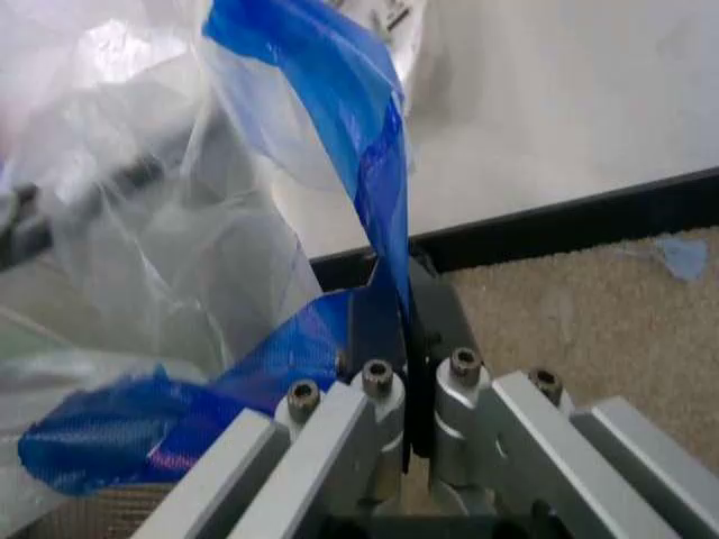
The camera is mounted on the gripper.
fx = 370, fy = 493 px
- what's the real distance the spot at pixel x=565, y=181 to the spot at pixel x=519, y=282
Options: 221 millimetres | 101 millimetres
- 101 millimetres
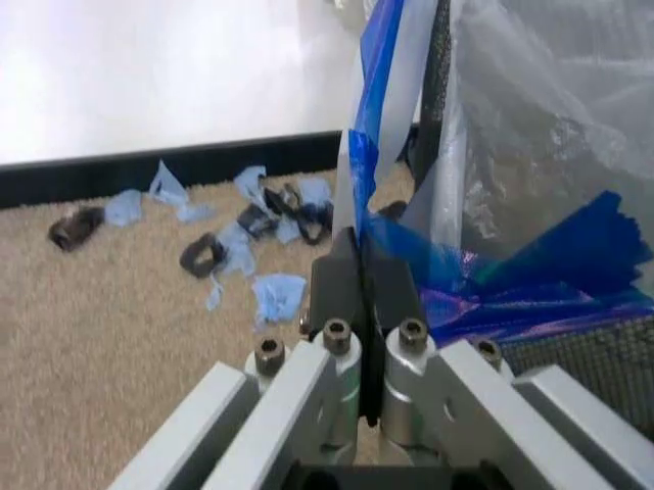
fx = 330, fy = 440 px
- what's the real distance the spot at pixel x=64, y=391 to the spot at pixel x=113, y=254
Options: 107 millimetres | 152 millimetres
- 152 millimetres
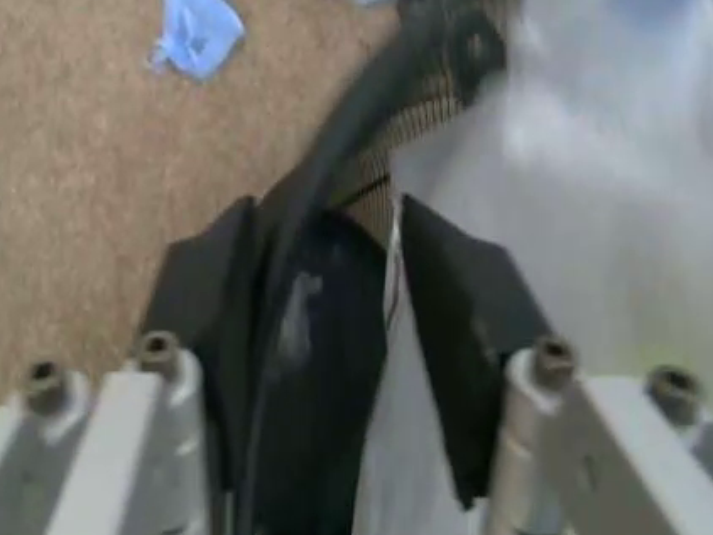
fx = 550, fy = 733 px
- what's the real distance the spot at pixel x=49, y=306 to the spot at pixel x=276, y=16
Options: 244 millimetres | 700 millimetres | 413 millimetres
- 244 millimetres
